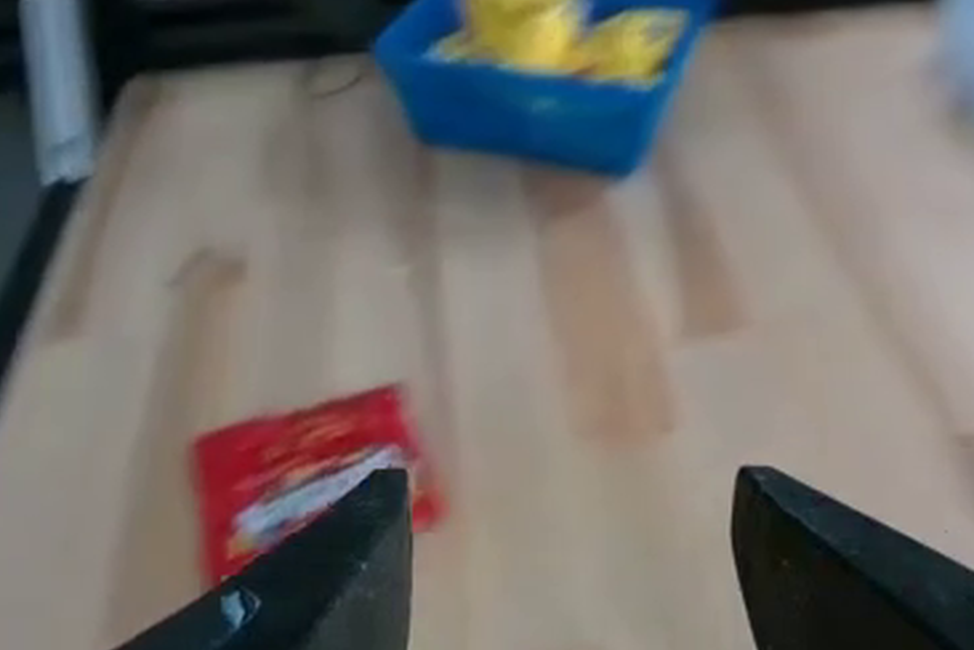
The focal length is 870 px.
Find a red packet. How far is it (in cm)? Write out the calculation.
Position in the image: (280, 464)
Endpoints: (201, 509), (420, 453)
Size in pixels = √((420 - 201)² + (509 - 453)²) = 226 px
Physical size ≈ 8.1 cm
Distance from the camera = focal length × physical size / size in pixels = 870 × 8.1 / 226 = 31.2 cm
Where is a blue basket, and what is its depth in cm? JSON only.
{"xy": [562, 121], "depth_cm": 42.8}
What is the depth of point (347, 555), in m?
0.079
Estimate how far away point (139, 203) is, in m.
0.449
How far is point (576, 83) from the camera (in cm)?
40.8
